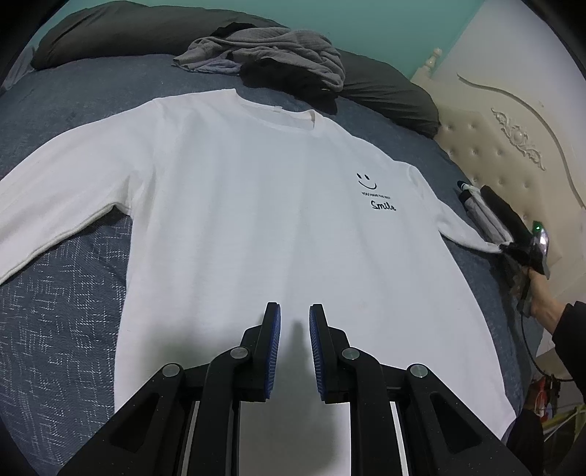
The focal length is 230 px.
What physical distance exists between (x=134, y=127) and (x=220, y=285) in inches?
8.54

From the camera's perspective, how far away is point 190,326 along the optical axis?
118 mm

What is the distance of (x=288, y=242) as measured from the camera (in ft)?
0.616

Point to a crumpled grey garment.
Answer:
(278,48)

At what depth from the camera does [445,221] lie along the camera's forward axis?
407mm

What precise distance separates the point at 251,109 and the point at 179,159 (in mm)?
205

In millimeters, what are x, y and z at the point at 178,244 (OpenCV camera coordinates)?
(-79, -4, 141)

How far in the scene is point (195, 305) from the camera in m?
0.127

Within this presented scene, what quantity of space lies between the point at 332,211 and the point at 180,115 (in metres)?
0.231

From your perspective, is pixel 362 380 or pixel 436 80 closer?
pixel 362 380

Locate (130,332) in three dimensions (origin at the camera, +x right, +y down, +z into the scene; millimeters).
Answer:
(-93, 47, 99)

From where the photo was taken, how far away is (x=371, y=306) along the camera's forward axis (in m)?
0.187

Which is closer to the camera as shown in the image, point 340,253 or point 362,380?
point 362,380

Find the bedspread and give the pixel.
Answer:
[66,329]

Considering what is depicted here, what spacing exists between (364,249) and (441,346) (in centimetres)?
14.6

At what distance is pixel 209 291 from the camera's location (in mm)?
136

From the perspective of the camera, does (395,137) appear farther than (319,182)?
Yes

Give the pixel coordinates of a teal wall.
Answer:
(366, 18)

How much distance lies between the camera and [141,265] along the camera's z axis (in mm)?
121

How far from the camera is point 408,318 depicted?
200 mm
